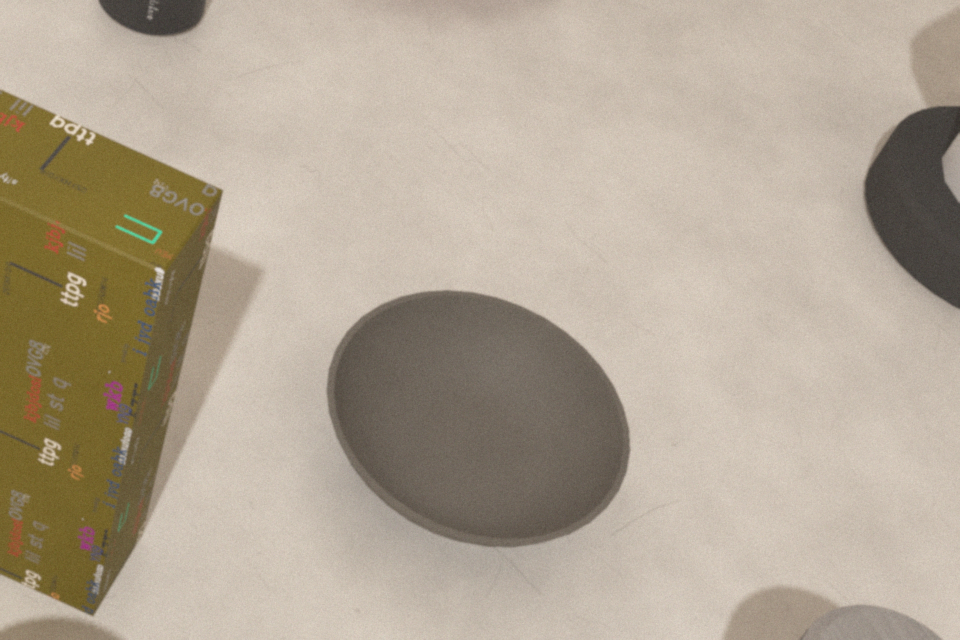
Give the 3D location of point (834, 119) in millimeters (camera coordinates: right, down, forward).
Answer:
(201, -114, 888)

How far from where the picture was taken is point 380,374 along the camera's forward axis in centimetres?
65.5

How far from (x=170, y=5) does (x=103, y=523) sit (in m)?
0.322

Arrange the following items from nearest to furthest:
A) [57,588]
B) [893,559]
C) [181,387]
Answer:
1. [57,588]
2. [181,387]
3. [893,559]

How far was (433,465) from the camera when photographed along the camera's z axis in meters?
0.642

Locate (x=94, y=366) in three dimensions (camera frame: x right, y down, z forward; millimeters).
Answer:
(-114, 14, 462)

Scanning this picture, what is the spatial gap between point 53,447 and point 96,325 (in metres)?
0.066

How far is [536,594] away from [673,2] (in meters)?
0.428

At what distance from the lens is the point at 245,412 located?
2.092ft

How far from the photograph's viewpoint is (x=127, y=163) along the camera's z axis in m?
0.448

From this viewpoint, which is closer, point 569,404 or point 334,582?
point 334,582

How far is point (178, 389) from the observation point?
63.5cm

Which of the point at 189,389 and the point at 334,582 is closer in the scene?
the point at 334,582

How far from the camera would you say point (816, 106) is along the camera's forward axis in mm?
891

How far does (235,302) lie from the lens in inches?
26.53

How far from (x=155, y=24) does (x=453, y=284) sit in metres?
0.197

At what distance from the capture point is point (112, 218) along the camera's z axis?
433 mm
